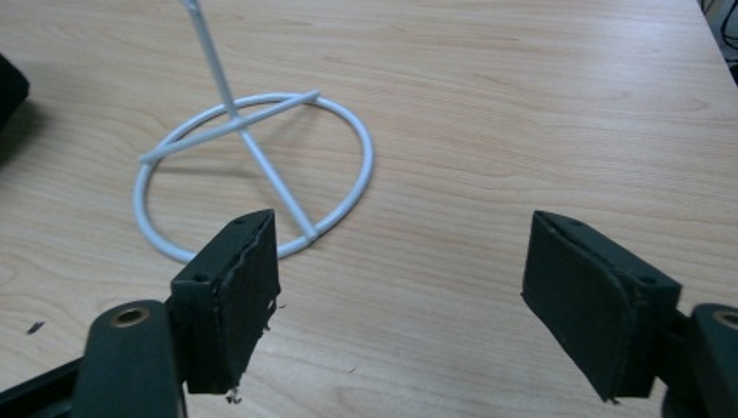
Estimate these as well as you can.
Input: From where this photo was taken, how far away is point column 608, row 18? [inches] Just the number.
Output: 11.9
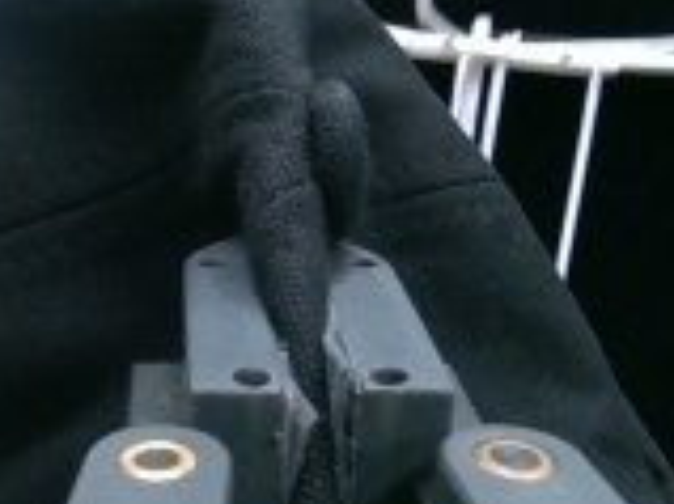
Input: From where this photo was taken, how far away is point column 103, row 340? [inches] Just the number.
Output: 5.4
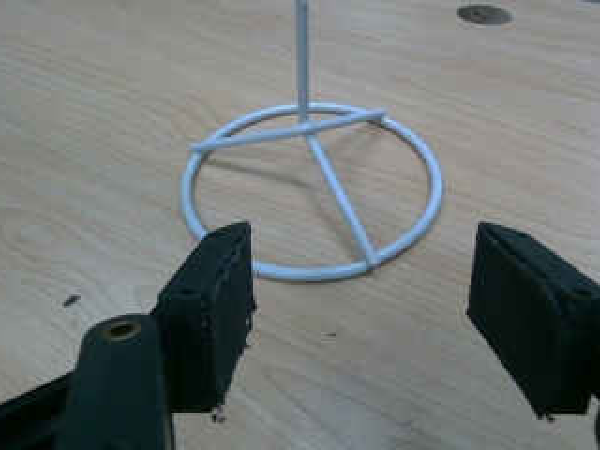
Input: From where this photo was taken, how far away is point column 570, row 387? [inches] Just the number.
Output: 2.7
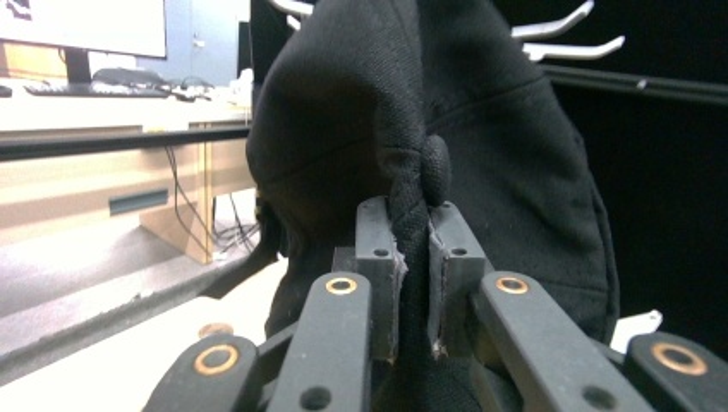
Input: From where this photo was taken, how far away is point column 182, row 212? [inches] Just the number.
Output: 62.9
